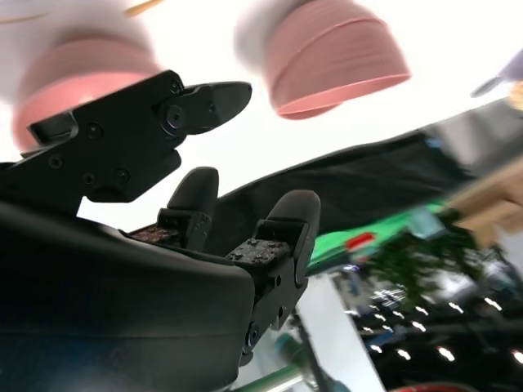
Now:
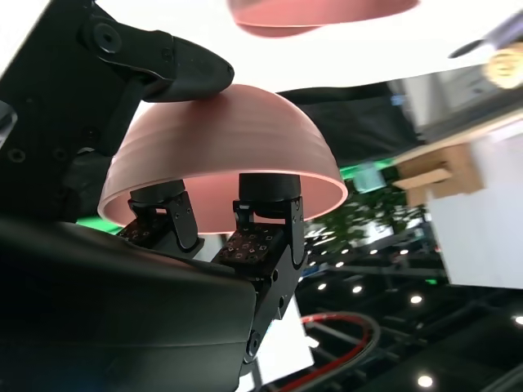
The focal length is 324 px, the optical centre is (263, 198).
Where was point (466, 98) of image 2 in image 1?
[514, 128]
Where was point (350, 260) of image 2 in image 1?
[429, 320]
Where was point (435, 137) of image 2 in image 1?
[488, 170]
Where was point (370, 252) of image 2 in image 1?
[451, 308]
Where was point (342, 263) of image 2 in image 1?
[421, 323]
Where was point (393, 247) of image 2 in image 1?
[478, 299]
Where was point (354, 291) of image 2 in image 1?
[442, 355]
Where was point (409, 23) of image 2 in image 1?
[420, 80]
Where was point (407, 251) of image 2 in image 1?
[496, 302]
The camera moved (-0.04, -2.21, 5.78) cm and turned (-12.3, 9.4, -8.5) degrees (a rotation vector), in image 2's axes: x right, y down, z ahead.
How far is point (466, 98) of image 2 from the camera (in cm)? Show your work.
In image 1: (514, 128)
Lens distortion: small
Corrected for the turn = (514, 128) rotated by (12.3, -9.4, 8.5) degrees = (461, 96)
Shift in x = 461 - 466 = -5 px, too small to triangulate
Depth ≈ 171.1 cm
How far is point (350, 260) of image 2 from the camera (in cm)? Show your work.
In image 1: (429, 320)
Lens distortion: small
Corrected for the turn = (429, 320) rotated by (12.3, -9.4, 8.5) degrees = (347, 257)
Shift in x = 347 - 350 = -3 px, too small to triangulate
Depth ≈ 489.5 cm
